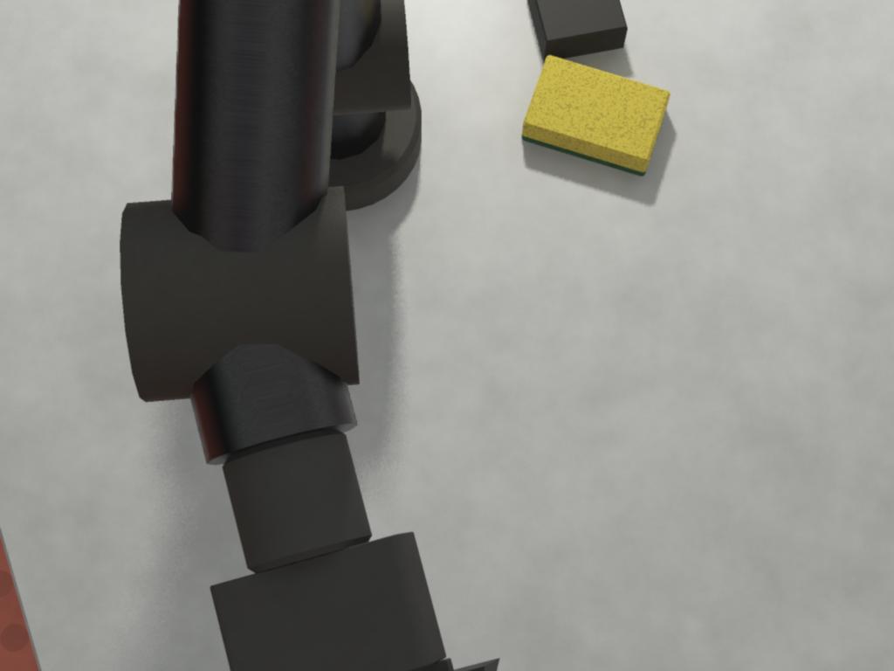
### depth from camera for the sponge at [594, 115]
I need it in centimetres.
Close to 118.2cm.

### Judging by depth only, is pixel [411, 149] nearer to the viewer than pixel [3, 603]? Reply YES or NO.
YES

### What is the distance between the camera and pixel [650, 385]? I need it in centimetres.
Maybe 114.0cm.

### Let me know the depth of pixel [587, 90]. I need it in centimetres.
The camera is 118.8cm from pixel [587, 90].

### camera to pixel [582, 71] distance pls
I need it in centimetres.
119.4cm, roughly.

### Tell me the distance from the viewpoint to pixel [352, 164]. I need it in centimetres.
Looks like 115.5cm.

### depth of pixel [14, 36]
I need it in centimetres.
It's 122.5cm away.

